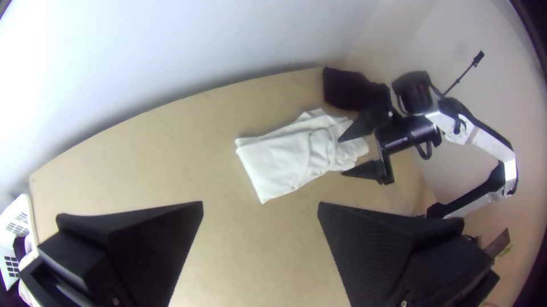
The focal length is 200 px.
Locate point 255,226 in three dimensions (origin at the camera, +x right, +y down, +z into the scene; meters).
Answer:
(-0.008, 0.138, 0.375)

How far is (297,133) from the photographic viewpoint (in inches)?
17.67

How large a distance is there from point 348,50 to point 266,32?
2.123 feet

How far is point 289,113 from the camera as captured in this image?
0.538m

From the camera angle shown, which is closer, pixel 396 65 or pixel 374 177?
pixel 374 177

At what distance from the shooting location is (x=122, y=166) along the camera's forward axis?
14.15 inches

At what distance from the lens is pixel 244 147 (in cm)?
42.6

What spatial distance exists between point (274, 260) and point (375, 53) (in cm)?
114.4

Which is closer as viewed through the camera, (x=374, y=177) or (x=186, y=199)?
(x=374, y=177)

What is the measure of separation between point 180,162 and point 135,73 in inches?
11.22

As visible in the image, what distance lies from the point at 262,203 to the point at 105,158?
1.243ft

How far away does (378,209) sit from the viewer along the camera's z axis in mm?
460

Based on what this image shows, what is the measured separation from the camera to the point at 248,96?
534 mm

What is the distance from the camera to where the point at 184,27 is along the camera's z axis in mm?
389

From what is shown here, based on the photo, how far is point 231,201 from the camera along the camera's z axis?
388 mm

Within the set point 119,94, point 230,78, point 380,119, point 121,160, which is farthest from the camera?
point 230,78

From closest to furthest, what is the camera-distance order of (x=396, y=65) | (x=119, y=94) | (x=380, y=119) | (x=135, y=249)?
(x=135, y=249) → (x=380, y=119) → (x=119, y=94) → (x=396, y=65)

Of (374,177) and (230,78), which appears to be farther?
(230,78)

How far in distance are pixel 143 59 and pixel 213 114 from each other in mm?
247

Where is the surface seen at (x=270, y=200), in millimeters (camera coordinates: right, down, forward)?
(24, 91, 409)

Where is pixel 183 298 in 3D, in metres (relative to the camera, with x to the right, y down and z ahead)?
(-0.141, 0.262, 0.274)

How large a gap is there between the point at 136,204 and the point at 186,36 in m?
0.424

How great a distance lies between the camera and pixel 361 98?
60.6 centimetres
